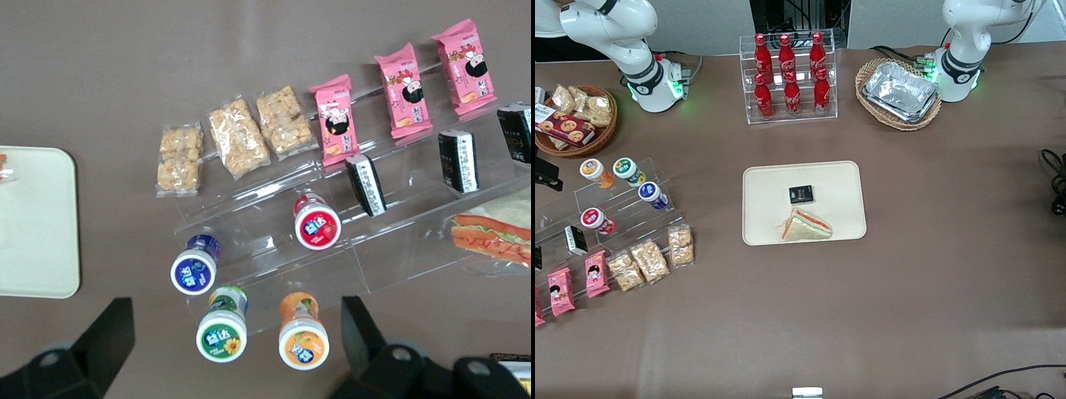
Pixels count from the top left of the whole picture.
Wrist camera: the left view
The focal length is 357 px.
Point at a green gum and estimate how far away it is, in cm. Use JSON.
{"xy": [222, 329], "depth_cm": 38.2}
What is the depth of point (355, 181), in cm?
45.3
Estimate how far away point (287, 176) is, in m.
0.581
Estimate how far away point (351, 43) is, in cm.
55.0
